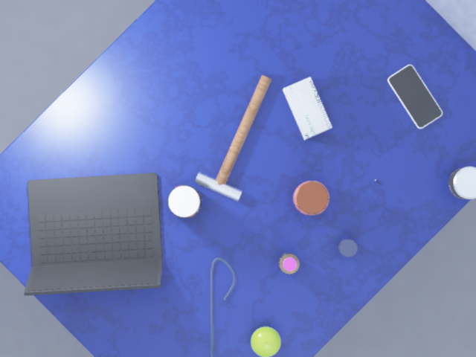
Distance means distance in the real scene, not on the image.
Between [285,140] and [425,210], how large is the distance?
1.199 feet

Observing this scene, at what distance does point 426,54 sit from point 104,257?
0.888m

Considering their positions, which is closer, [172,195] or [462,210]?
[172,195]

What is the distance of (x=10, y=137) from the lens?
494.3cm

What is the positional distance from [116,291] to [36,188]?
0.303m

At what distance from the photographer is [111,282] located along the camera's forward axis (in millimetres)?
4121

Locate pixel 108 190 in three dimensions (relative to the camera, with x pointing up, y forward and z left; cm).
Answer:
(-2.7, 427.5, 30.2)

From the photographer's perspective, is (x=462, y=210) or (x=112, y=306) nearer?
(x=112, y=306)

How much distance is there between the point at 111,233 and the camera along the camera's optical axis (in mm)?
4273

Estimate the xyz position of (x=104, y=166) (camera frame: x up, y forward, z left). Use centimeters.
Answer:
(2.9, 428.8, 31.2)

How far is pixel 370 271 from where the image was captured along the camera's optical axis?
4.283 m

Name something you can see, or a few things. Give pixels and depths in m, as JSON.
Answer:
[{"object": "bottle", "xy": [288, 263], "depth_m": 4.161}]

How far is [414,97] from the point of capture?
14.047 ft

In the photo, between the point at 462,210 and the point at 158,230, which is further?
the point at 462,210

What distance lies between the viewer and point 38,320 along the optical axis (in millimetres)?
4935

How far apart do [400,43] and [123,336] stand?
941 mm

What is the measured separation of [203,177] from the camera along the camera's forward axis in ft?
13.983

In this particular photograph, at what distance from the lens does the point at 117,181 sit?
427.5cm
